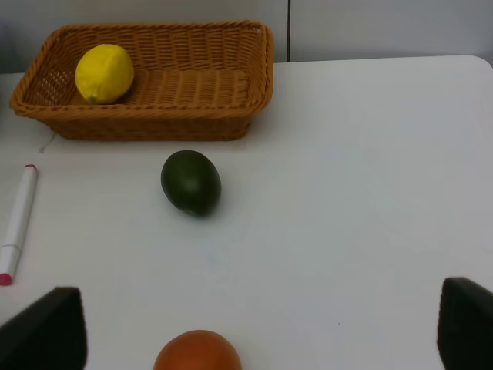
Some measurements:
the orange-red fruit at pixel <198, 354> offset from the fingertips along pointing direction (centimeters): 16.5
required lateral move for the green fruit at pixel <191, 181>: left
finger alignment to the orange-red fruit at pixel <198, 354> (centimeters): 3.7 left, 16.3 down
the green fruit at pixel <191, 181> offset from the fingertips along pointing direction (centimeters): 32.8
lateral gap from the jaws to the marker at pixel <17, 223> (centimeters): 24.0 left
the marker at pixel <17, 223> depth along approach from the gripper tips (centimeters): 33.9
